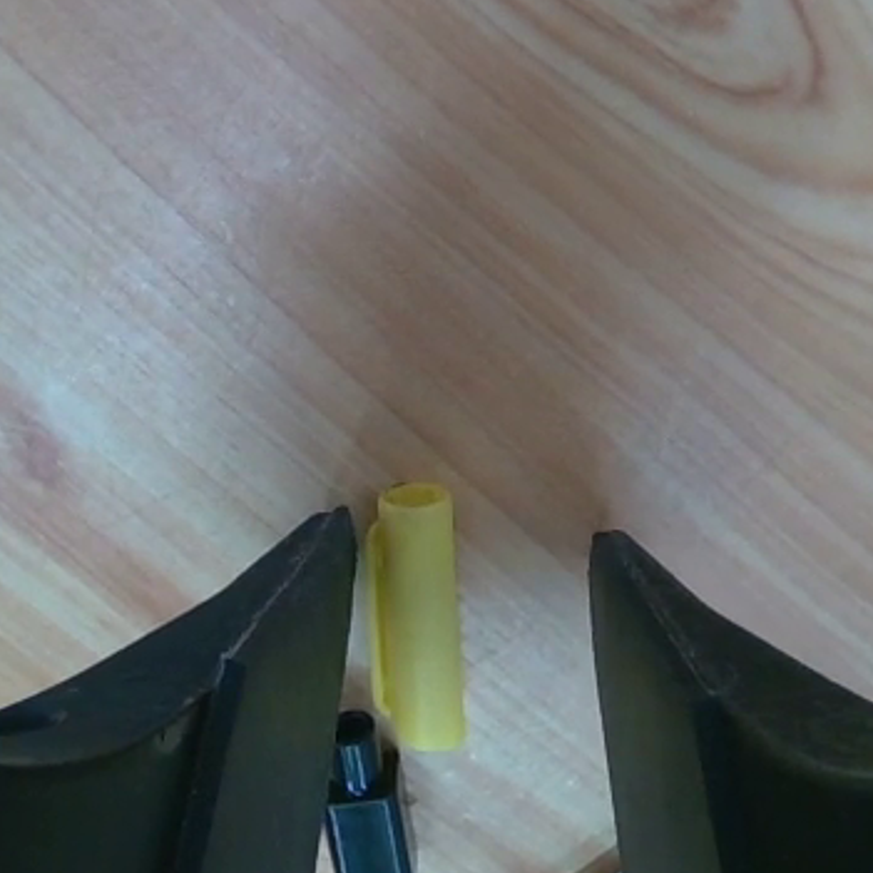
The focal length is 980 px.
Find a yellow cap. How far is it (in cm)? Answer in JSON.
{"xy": [419, 675], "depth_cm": 15.0}
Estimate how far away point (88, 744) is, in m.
0.065
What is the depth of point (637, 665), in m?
0.102
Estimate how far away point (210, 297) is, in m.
0.139
